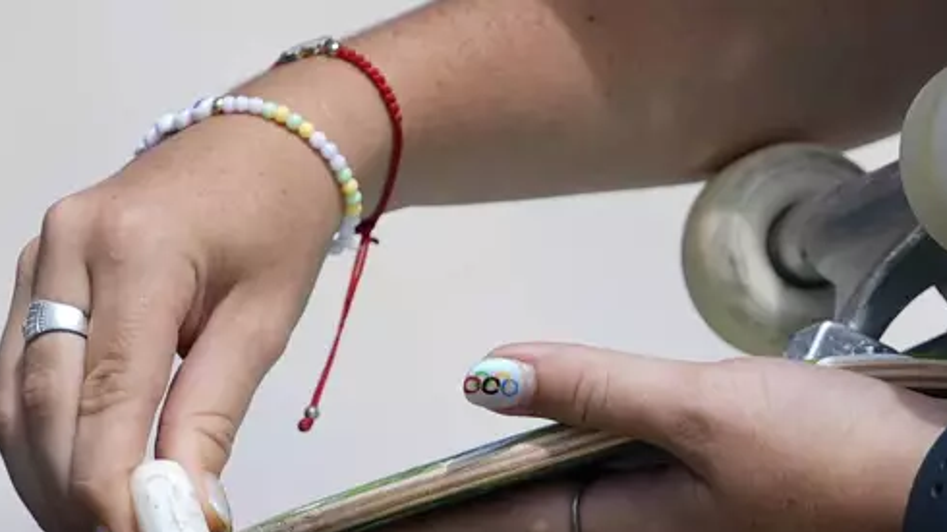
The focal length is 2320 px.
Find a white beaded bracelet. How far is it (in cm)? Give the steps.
Position in the image: (286, 122)
Opposite edges: (169, 113), (362, 194)
Size in pixels = √((362 − 169)² + (194 − 113)²) = 209 px
Actual size ≈ 5.6 cm
Distance from the camera = focal length × actual size ÷ size in pixels = 2320 × 5.6 ÷ 209 = 62.2 cm
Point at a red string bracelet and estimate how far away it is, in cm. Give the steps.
Position in the image: (381, 204)
Opposite edges: (308, 428), (358, 53)
Size in pixels = √((358 − 308)² + (428 − 53)²) = 378 px
Actual size ≈ 10.4 cm
Distance from the camera = focal length × actual size ÷ size in pixels = 2320 × 10.4 ÷ 378 = 63.8 cm
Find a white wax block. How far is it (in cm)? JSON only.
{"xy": [169, 529], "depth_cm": 53.9}
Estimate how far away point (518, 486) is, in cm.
54.2
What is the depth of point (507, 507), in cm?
54.3
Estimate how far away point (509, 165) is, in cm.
68.7
